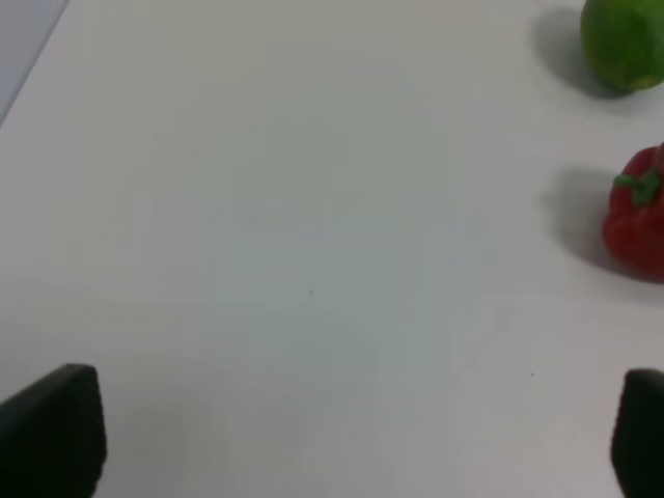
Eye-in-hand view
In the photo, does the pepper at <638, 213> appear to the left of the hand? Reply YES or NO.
NO
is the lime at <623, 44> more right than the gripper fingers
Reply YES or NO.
YES
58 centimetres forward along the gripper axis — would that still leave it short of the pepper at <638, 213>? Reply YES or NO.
NO
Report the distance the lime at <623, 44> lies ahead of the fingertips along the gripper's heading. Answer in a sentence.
Measured along the approach axis, the fingertips are short of the lime at <623, 44> by 34.4 centimetres.
